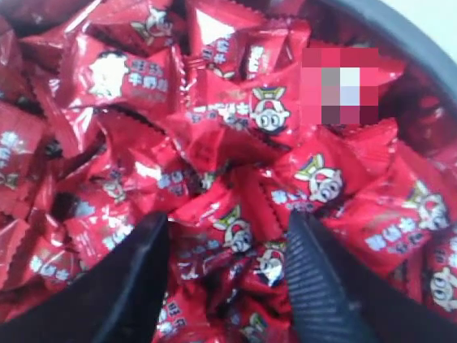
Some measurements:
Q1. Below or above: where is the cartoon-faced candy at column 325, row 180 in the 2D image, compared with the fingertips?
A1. above

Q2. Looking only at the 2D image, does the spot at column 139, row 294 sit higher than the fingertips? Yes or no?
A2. no

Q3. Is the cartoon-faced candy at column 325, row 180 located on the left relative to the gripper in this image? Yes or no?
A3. no

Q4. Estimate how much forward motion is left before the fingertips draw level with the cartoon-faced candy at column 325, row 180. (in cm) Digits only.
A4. 1.0

